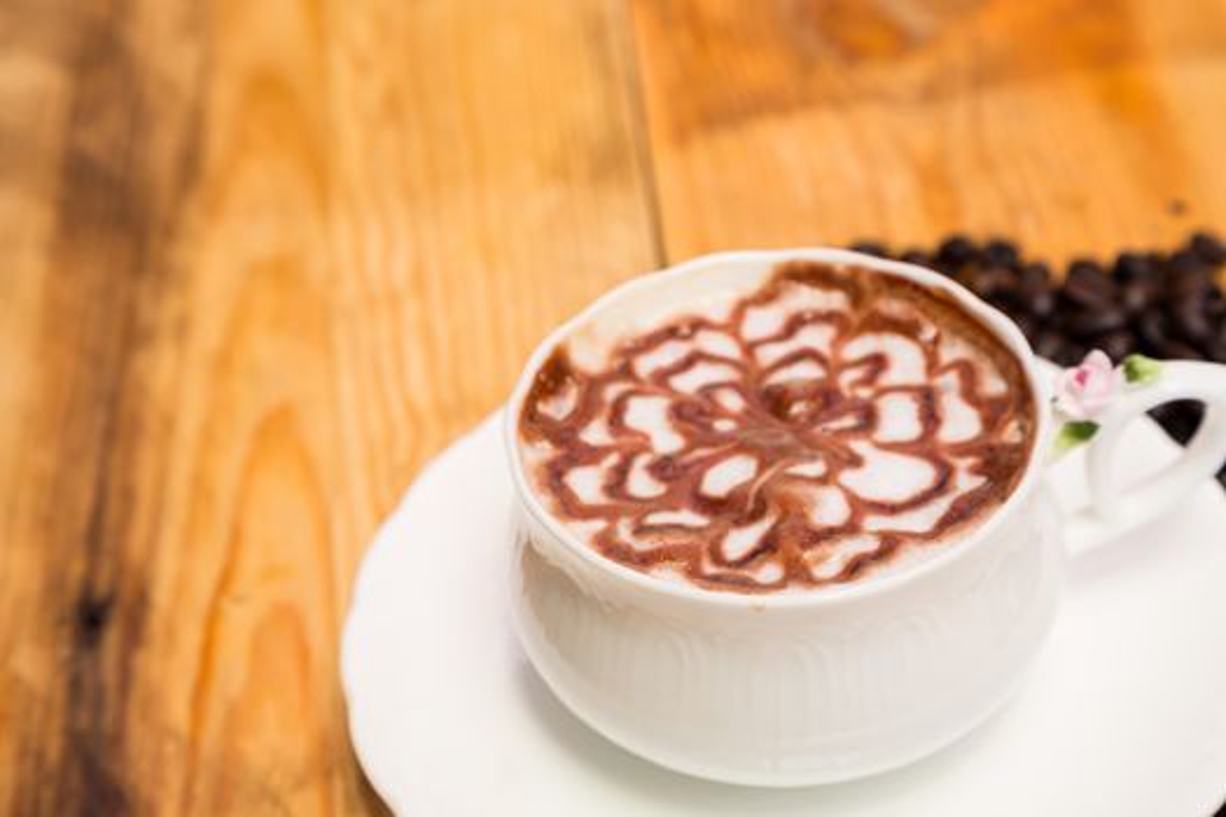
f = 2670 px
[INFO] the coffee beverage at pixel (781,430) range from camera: 446 mm
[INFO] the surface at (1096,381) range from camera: 435 mm
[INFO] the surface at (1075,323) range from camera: 566 mm
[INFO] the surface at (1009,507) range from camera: 416 mm
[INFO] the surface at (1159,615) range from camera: 456 mm
